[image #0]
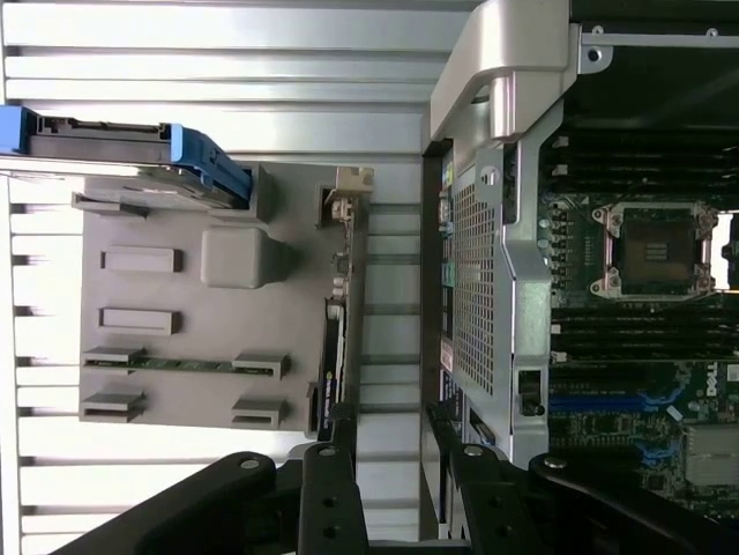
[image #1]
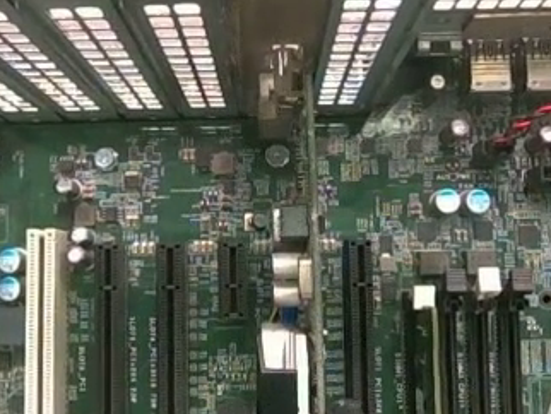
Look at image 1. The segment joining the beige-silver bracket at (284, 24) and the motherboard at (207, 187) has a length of 9 cm.
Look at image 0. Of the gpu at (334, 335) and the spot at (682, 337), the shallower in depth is the gpu at (334, 335).
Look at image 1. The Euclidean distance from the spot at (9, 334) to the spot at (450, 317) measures 14 cm.
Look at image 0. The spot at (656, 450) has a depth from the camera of 35 cm.
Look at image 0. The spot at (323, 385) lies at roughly 28 cm from the camera.
